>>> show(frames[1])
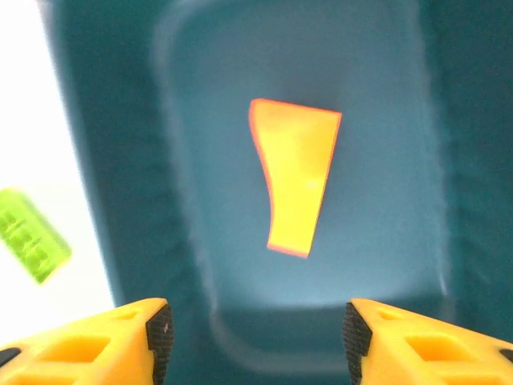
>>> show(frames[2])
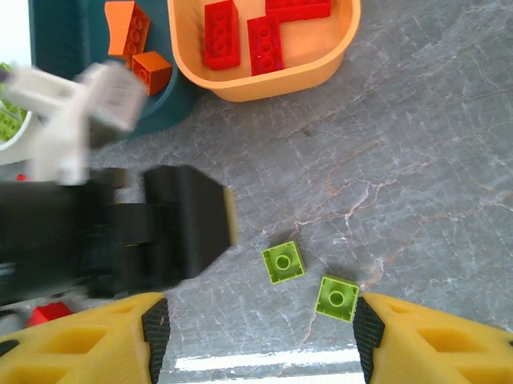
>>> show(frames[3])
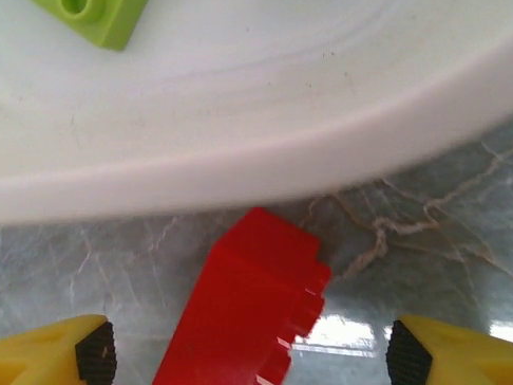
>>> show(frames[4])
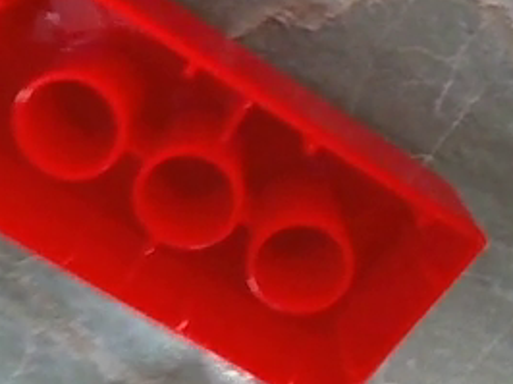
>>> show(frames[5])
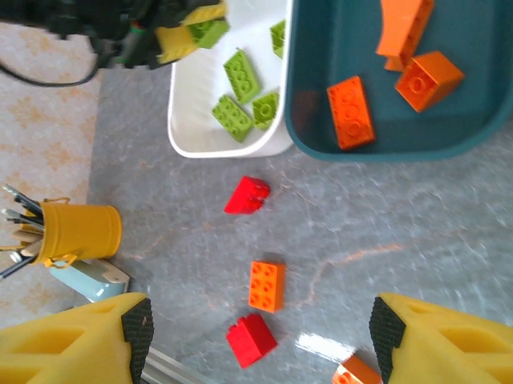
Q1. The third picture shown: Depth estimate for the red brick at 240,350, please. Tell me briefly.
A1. Its depth is about 8 centimeters.

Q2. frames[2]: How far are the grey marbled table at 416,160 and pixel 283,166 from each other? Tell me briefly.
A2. Around 12 centimeters.

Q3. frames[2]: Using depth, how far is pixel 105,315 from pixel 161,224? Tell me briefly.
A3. Best guess: 8 centimeters.

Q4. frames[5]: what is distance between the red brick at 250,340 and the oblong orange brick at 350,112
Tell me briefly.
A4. Somewhere around 25 centimeters.

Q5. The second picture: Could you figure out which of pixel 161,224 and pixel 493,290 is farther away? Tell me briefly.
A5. It would be pixel 493,290.

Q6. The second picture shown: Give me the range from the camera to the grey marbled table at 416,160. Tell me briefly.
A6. About 29 centimeters from the camera.

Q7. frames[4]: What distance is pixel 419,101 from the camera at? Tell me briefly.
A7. Looks like 11 centimeters.

